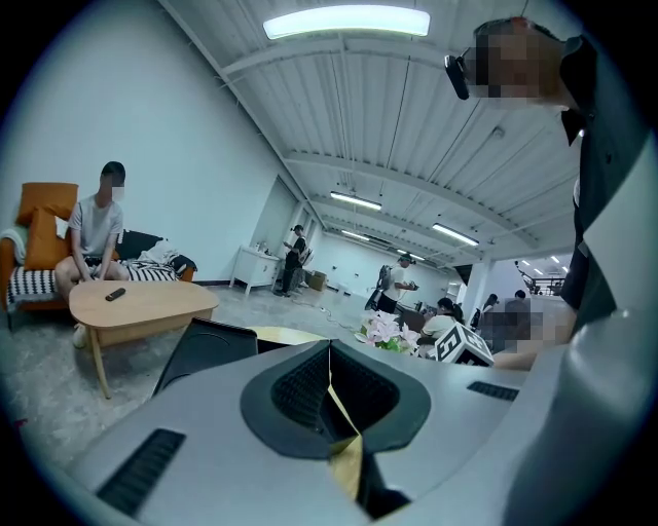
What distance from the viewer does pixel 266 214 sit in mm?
3281

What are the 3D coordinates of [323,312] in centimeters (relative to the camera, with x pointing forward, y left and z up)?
(333.7, 8.8, -104.5)

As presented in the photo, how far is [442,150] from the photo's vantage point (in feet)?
4.873

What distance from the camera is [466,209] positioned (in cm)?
203.9

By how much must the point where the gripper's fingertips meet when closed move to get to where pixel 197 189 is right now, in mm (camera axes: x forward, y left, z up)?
(1459, 1703, 1052)

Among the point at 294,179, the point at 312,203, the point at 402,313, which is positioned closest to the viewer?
the point at 402,313

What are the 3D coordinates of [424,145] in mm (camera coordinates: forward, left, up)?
(1562, -1284, 1601)

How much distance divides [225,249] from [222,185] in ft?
3.486

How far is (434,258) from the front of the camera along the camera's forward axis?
451.2 cm

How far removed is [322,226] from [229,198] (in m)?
3.274

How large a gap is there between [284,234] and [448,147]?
13.429 feet

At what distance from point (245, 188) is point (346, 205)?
2.751m

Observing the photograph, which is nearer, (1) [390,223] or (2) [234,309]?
(2) [234,309]

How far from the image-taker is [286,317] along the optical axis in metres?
2.375

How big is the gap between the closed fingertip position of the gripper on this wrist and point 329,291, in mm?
4943

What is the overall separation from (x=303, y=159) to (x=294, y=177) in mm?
819

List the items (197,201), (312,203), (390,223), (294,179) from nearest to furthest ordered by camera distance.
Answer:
1. (197,201)
2. (294,179)
3. (390,223)
4. (312,203)

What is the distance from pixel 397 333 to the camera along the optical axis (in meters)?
0.368

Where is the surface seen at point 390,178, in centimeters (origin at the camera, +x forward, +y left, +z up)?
(229.1, -104.6, 145.8)

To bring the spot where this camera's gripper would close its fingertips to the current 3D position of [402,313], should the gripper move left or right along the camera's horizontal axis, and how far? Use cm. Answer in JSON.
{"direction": "right", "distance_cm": 120.0}

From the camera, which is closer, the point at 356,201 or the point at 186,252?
the point at 186,252

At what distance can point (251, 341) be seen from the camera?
27.7 centimetres

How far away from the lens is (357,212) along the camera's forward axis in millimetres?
4209

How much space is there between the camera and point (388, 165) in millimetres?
2251

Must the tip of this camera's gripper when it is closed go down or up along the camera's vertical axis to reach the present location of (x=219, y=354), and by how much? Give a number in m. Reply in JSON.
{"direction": "down", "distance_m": 0.094}

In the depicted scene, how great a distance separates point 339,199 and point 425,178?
2.481 metres
